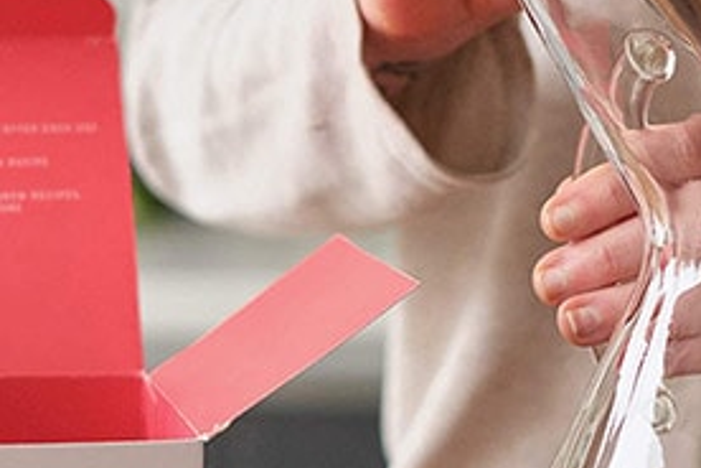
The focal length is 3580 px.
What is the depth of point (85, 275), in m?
1.092
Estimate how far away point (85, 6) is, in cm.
109.8
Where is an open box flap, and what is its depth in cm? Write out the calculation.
Pixel: (280, 334)
Edges: (176, 405), (384, 263)
Span in the image = √((384 − 176)² + (405 − 263)²) = 252 px
Physical span ≈ 7.2 cm
Distance from the camera = focal length × physical span / span in the image = 3580 × 7.2 / 252 = 102.3 cm
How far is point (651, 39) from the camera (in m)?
0.945
